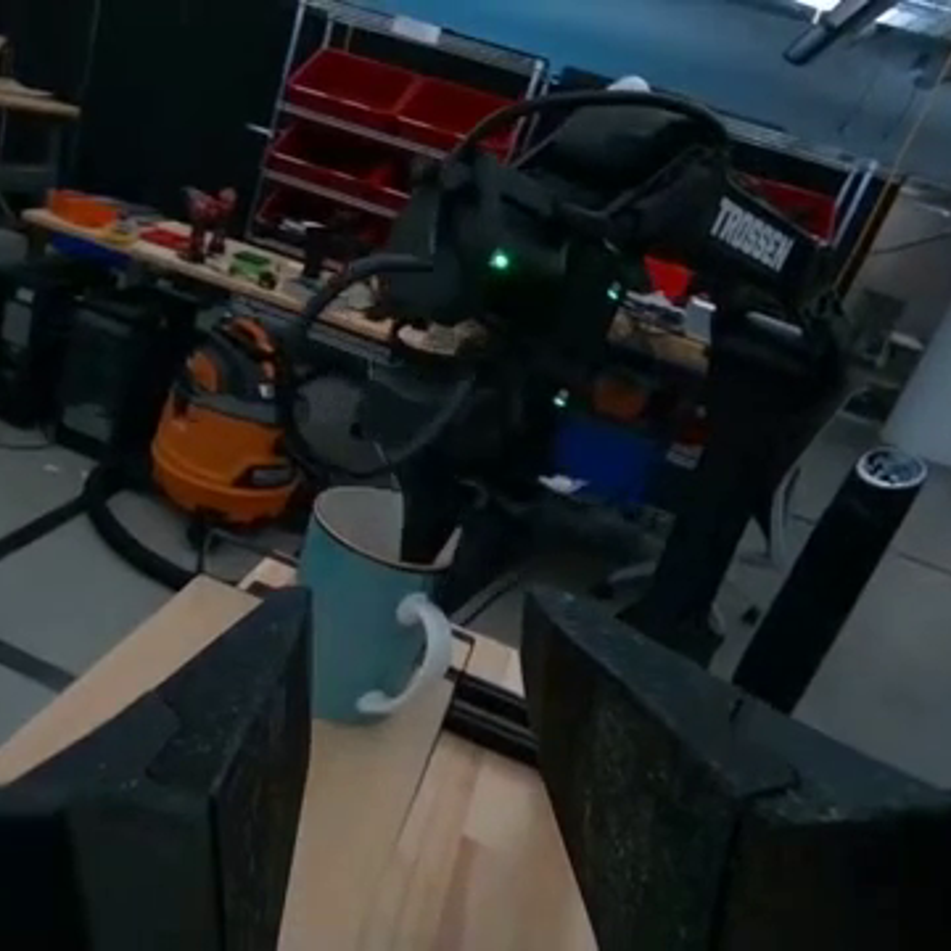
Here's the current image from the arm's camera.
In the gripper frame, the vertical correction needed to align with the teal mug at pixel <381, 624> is 0.17 m down.
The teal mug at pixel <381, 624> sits 0.36 m from the gripper's fingertips.
